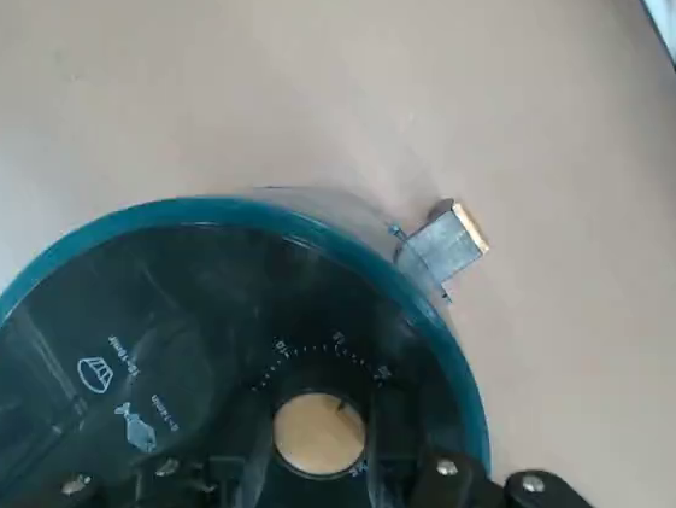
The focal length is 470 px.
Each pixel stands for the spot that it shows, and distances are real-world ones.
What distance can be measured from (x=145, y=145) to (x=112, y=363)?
31.1 centimetres

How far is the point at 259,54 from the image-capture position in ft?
1.370

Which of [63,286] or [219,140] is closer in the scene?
[63,286]

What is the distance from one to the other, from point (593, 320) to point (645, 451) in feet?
0.446

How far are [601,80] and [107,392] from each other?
16.92 inches

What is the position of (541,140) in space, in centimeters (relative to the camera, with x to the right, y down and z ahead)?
(17.7, -9.9, 40.1)

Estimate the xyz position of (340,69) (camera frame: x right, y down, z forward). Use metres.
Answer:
(0.002, -0.162, 0.412)

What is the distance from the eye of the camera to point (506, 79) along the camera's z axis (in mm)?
399

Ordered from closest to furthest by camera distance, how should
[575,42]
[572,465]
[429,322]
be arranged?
[429,322] < [575,42] < [572,465]

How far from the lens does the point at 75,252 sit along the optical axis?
0.171 meters

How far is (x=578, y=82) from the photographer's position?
15.51 inches

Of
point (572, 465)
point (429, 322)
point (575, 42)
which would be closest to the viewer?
point (429, 322)

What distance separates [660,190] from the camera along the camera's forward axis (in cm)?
39.6

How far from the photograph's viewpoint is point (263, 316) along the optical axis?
6.55 inches

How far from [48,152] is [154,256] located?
0.357m

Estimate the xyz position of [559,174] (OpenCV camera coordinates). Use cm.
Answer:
(19.4, -7.0, 40.2)

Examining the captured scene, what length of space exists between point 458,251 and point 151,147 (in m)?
0.304

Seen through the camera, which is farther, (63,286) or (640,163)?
(640,163)

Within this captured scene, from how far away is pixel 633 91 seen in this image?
15.38 inches

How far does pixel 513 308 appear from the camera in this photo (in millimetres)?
417

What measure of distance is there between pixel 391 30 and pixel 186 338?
34.0cm

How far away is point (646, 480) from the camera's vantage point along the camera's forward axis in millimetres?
419

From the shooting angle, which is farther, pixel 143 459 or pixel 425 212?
pixel 425 212
